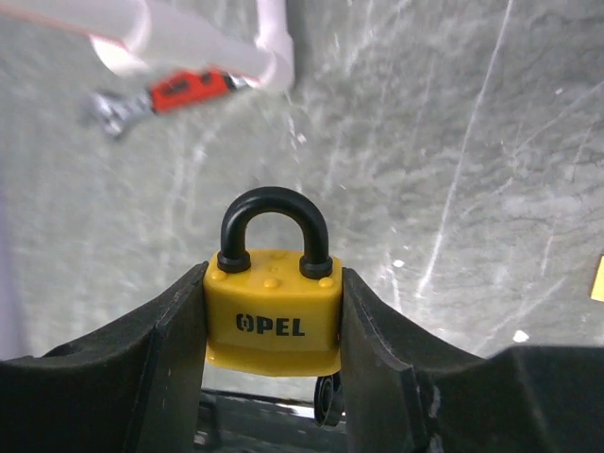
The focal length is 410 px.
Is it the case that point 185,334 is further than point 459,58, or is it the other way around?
point 459,58

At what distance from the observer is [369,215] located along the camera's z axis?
36.0cm

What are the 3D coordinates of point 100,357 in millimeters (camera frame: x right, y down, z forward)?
(-33, 21, 66)

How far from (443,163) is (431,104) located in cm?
4.8

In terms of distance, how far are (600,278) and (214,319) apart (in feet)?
0.913

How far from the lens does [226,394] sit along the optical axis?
17.85 inches

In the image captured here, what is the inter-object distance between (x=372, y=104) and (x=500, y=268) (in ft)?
0.551

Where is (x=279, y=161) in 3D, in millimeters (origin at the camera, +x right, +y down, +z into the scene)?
(-22, -62, 393)

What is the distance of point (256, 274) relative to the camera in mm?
129

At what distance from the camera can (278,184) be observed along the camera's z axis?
1.300 ft

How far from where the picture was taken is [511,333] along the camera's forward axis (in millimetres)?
320

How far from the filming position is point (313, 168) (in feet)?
1.240

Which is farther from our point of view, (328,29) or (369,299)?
(328,29)

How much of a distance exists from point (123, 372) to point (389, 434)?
44 millimetres

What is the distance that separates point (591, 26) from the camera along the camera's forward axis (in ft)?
0.914

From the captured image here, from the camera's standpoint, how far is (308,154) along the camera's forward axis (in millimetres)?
379

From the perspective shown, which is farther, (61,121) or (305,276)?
(61,121)

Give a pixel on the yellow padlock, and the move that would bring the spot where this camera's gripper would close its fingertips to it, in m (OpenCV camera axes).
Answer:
(273, 316), offset (0.001, 0.010, -0.024)
